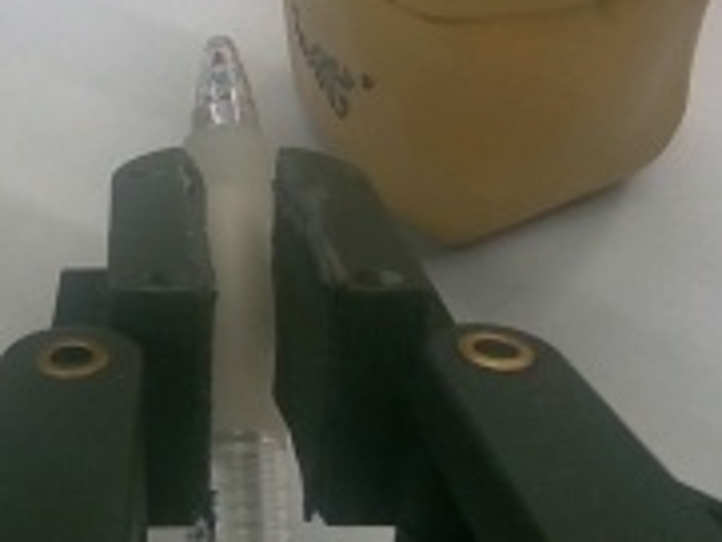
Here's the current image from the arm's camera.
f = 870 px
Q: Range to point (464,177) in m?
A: roughly 0.160 m
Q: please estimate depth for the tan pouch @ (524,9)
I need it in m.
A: roughly 0.130 m
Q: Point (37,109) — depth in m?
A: roughly 0.209 m
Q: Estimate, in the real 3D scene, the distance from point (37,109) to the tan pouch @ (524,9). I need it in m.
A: roughly 0.131 m
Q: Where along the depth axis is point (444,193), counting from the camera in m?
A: roughly 0.163 m
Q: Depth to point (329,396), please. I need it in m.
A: roughly 0.078 m
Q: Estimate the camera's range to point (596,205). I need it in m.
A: roughly 0.187 m
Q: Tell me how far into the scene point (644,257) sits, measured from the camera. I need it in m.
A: roughly 0.180 m
